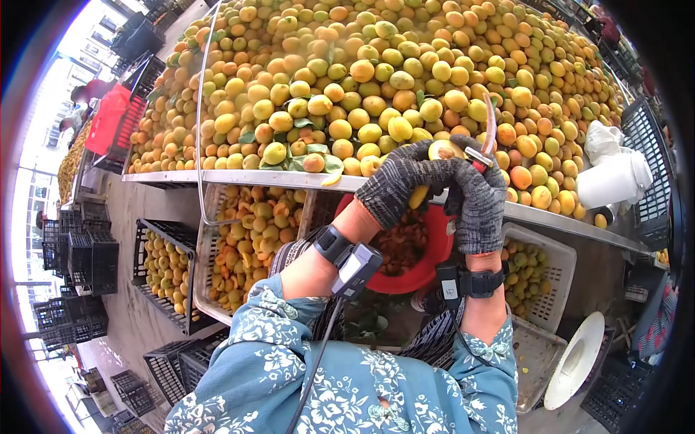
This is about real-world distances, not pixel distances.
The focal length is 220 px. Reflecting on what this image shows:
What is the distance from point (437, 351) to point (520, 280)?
477 mm

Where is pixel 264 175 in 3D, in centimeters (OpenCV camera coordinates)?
(-14.8, -9.9, 37.5)

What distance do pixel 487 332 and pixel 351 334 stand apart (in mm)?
607

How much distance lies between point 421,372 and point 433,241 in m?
0.416

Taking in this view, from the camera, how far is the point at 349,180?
0.356 metres

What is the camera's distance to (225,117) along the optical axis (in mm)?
387

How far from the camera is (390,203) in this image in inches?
9.91

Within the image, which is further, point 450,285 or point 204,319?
point 204,319

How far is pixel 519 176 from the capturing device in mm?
320

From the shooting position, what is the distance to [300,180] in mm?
364

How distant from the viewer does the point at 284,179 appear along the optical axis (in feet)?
1.203

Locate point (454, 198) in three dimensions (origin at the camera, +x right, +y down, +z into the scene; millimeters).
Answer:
(141, -43, 265)

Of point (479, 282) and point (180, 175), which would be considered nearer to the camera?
point (479, 282)

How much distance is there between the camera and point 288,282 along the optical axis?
285 mm

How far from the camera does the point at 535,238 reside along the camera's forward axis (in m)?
0.470

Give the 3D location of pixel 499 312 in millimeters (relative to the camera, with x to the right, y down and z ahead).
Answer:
(209, 112, 236)

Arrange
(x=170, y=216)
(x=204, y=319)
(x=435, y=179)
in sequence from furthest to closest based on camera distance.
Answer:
(x=170, y=216) → (x=204, y=319) → (x=435, y=179)

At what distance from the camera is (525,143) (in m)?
0.312

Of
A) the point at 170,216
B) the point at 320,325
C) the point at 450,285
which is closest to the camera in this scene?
the point at 450,285

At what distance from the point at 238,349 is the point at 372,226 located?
0.706 ft

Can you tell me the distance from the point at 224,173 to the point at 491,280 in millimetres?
490

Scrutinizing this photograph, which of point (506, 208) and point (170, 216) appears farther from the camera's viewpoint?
point (170, 216)

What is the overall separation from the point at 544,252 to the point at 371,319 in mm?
686
